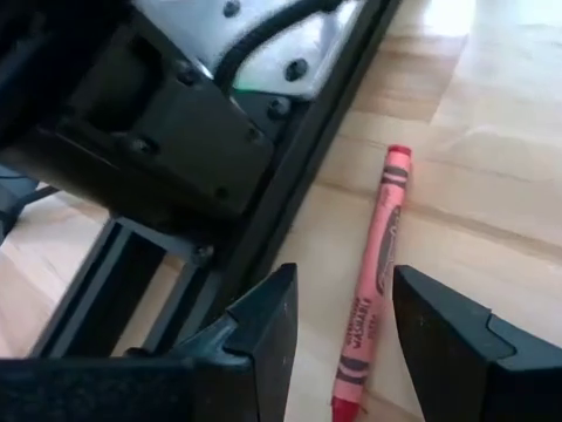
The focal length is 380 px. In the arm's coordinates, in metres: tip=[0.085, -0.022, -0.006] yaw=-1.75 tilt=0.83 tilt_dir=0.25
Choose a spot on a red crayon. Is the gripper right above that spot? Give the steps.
Red crayon: pixel (375, 277)
Where the gripper would land: (360, 287)
Offset right in the image ≈ 0.006 m
Offset up in the image ≈ 0.003 m
Image right, in the arm's axes = (cos(yaw), sin(yaw)) = (cos(-1.75), sin(-1.75)) = (-0.178, -0.984)
Image up, in the arm's axes = (-sin(yaw), cos(yaw)) = (0.984, -0.178)
Move = offset right × image right + offset up × image up = 0.006 × (-0.178, -0.984) + 0.003 × (0.984, -0.178) = (0.002, -0.006) m
Target = tip + move = (0.085, -0.022) + (0.002, -0.006) = (0.087, -0.028) m
Distance to move = √(0.002² + (-0.006)²) = 0.006 m
Lined up (within 0.02 m)? 0.006 < 0.02, so yes
